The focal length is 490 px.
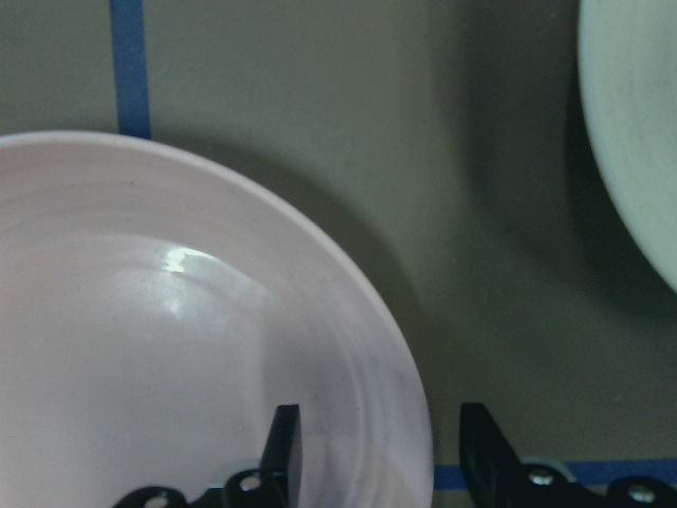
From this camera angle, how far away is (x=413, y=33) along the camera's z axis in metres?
0.152

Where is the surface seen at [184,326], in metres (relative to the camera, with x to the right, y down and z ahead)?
(-0.055, 0.025, 0.168)

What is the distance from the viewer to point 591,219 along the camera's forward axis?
0.533 feet

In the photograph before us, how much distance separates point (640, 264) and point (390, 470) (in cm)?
11.0

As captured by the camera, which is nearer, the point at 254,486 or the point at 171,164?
the point at 254,486

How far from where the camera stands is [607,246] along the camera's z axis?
16.4 centimetres

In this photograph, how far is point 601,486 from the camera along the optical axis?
18.3 centimetres

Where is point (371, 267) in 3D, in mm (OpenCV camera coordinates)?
(10, 5, 166)

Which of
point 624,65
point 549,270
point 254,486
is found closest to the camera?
point 254,486

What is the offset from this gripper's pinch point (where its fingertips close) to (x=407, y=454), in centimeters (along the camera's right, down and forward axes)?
(0.9, 0.8, 0.0)

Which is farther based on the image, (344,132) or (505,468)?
(344,132)

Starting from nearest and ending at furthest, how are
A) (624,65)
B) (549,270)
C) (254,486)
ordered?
(254,486) < (624,65) < (549,270)

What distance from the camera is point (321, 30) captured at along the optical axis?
151mm

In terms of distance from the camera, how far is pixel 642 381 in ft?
0.574

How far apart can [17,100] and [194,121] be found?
2.20 inches

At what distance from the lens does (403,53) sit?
0.502 feet

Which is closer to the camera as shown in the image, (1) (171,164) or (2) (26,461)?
(1) (171,164)

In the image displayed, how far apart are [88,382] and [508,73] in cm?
17.6

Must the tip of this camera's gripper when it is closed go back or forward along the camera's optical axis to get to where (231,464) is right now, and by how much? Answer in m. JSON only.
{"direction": "forward", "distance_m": 0.020}

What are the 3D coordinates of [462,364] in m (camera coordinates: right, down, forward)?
(0.042, 0.039, 0.173)

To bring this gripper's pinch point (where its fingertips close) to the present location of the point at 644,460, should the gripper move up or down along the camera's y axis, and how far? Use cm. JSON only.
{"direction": "down", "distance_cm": 1.9}

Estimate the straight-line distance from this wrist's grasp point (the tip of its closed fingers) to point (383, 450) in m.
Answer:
0.009

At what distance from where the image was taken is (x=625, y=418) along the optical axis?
7.01 inches

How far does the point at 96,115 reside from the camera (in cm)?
15.5

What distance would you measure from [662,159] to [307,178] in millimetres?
109

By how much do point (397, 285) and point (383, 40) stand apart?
0.079 meters

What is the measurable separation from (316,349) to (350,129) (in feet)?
0.245
